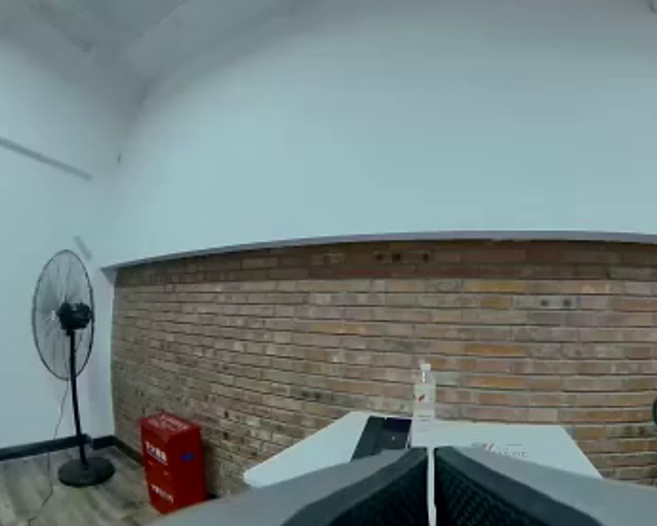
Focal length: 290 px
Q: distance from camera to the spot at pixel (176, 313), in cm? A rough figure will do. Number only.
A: 179
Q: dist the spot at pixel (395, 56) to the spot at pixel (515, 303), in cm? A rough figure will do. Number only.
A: 123
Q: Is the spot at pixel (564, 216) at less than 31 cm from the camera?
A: no
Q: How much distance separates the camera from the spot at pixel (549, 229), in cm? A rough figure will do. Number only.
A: 74
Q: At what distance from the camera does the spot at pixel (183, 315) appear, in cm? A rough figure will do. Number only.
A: 174
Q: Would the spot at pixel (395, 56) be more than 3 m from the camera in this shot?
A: no
